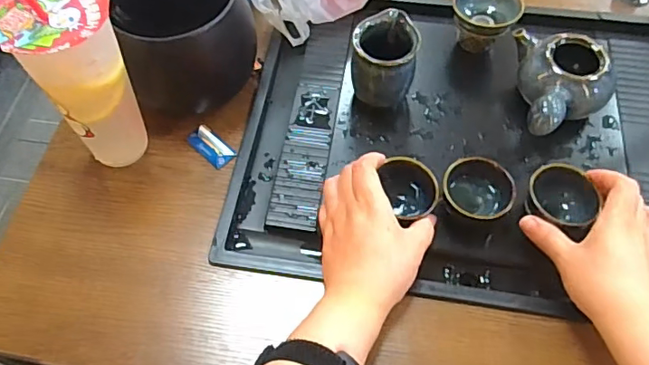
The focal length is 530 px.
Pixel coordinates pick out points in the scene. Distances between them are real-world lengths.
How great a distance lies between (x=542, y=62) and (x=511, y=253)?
0.204 meters

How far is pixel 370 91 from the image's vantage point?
1.859 ft

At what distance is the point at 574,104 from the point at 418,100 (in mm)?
157

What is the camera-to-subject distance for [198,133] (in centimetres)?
55.6

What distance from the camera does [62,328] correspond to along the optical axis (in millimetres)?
450

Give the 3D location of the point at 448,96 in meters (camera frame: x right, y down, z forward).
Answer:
(0.141, -0.098, 0.608)

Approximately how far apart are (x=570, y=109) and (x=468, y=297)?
0.757 feet

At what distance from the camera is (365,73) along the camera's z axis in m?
0.553

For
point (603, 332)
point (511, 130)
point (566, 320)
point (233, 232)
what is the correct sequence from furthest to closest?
1. point (511, 130)
2. point (233, 232)
3. point (566, 320)
4. point (603, 332)

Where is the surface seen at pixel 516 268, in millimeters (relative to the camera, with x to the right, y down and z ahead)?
(181, 81, 508)

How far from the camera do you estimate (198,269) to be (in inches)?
19.38

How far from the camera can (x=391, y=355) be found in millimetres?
443

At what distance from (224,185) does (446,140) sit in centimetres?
24.1

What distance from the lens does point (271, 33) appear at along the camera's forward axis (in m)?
0.632

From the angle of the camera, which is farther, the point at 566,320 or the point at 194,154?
the point at 194,154

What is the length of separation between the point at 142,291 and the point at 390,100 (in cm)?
31.9

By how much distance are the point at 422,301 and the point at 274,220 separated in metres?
0.159

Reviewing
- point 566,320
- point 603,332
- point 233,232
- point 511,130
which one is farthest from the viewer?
point 511,130

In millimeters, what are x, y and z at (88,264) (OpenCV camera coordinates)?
(-221, 76, 485)

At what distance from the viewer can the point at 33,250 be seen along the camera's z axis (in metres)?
0.486

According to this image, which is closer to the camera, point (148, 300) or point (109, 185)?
point (148, 300)

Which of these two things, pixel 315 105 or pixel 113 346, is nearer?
pixel 113 346

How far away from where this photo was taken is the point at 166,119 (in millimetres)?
555
